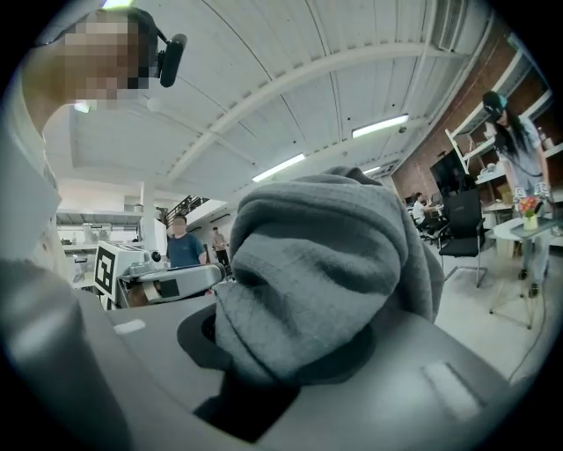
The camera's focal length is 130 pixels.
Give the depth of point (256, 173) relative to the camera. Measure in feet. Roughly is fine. Point (256, 173) sits about 11 feet away.
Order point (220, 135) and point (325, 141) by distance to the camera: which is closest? Going with point (220, 135).
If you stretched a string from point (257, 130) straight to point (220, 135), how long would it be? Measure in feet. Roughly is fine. approx 2 feet
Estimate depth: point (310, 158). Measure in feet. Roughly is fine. Point (310, 158) sits about 10 feet away.
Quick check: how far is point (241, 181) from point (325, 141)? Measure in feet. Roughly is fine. ~8 feet
